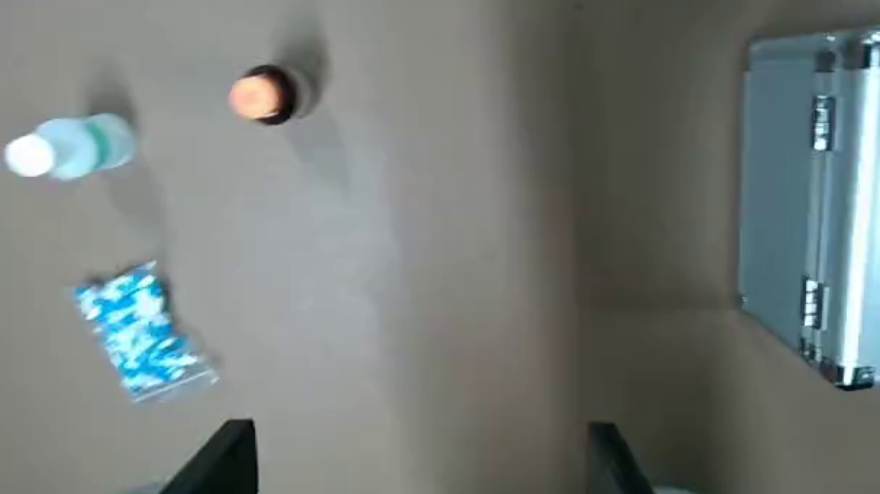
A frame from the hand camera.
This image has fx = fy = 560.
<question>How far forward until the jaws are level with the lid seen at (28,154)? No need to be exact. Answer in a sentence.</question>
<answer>In the gripper's forward direction, the gap from the tips to the lid seen at (28,154) measures 10 in.</answer>
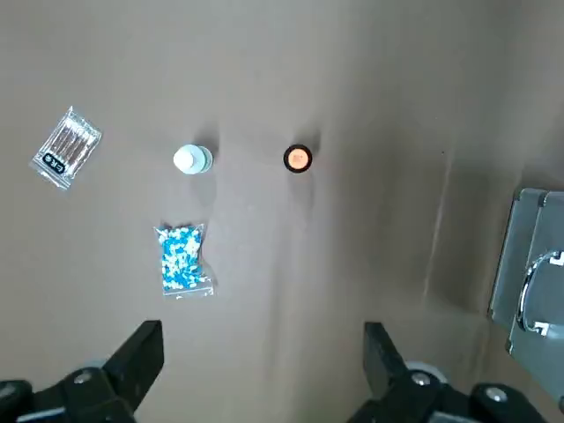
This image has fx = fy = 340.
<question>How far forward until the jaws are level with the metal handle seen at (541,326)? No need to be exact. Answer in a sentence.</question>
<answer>In the gripper's forward direction, the gap from the tips to the metal handle seen at (541,326) measures 11 in.</answer>
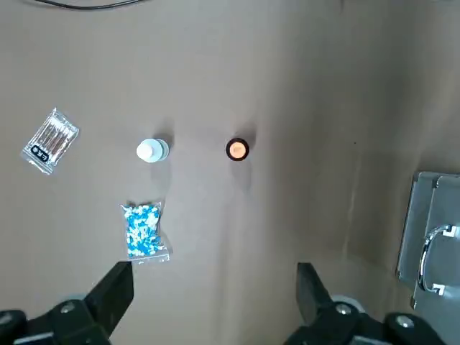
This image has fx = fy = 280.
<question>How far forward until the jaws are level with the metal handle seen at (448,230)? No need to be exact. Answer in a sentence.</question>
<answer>In the gripper's forward direction, the gap from the tips to the metal handle seen at (448,230) measures 10 in.</answer>
